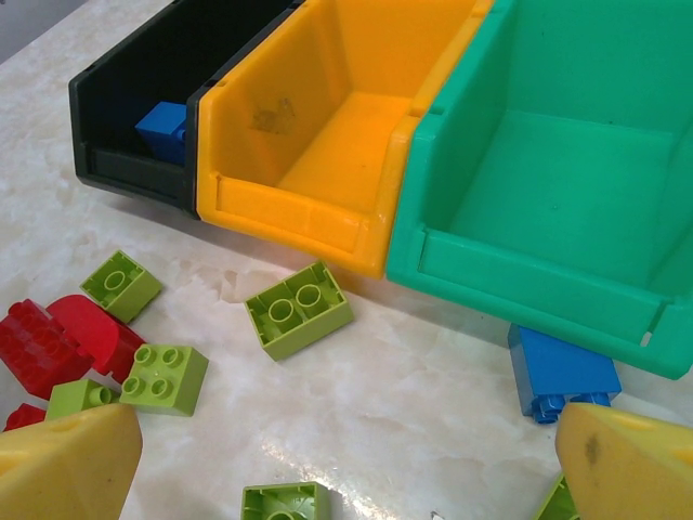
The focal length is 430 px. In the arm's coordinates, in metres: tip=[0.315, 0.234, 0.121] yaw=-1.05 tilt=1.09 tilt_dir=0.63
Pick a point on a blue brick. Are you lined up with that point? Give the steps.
Blue brick: pixel (558, 374)
Where the gripper would land if it went straight down: (403, 495)
Gap right in the picture ≈ 0.068 m
Gap up in the picture ≈ 0.036 m
Picture right, in the arm's axes = (cos(yaw), sin(yaw)) = (cos(-1.05), sin(-1.05)) = (0.498, -0.867)
Picture up, in the arm's axes = (-sin(yaw), cos(yaw)) = (0.867, 0.498)
Move = gap right × picture right + gap up × picture up = 0.068 × (0.498, -0.867) + 0.036 × (0.867, 0.498) = (0.065, -0.041) m
New position = tip + move = (0.315, 0.234) + (0.065, -0.041) = (0.380, 0.193) m
Length of the move = √(0.065² + (-0.041)²) = 0.077 m
Lined up (within 0.02 m)? 0.077 ≥ 0.02, so no
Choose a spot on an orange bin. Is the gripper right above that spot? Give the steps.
Orange bin: pixel (326, 142)
Where the gripper would land if it went straight down: (403, 495)
Gap right in the picture ≈ -0.034 m
Gap up in the picture ≈ 0.226 m
Picture right, in the arm's axes = (cos(yaw), sin(yaw)) = (cos(-1.05), sin(-1.05)) = (0.498, -0.867)
Picture up, in the arm's axes = (-sin(yaw), cos(yaw)) = (0.867, 0.498)
Move = gap right × picture right + gap up × picture up = -0.034 × (0.498, -0.867) + 0.226 × (0.867, 0.498) = (0.179, 0.142) m
New position = tip + move = (0.315, 0.234) + (0.179, 0.142) = (0.494, 0.376) m
Length of the move = √(0.179² + 0.142²) = 0.228 m
Lined up (within 0.02 m)? 0.228 ≥ 0.02, so no
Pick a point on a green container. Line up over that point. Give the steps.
Green container: pixel (541, 174)
Where the gripper would land if it went straight down: (403, 495)
Gap right in the picture ≈ 0.098 m
Gap up in the picture ≈ 0.165 m
Picture right, in the arm's axes = (cos(yaw), sin(yaw)) = (cos(-1.05), sin(-1.05)) = (0.498, -0.867)
Picture up, in the arm's axes = (-sin(yaw), cos(yaw)) = (0.867, 0.498)
Move = gap right × picture right + gap up × picture up = 0.098 × (0.498, -0.867) + 0.165 × (0.867, 0.498) = (0.192, -0.003) m
New position = tip + move = (0.315, 0.234) + (0.192, -0.003) = (0.507, 0.231) m
Length of the move = √(0.192² + (-0.003)²) = 0.192 m
Lined up before the move (within 0.02 m)? 0.192 ≥ 0.02, so no
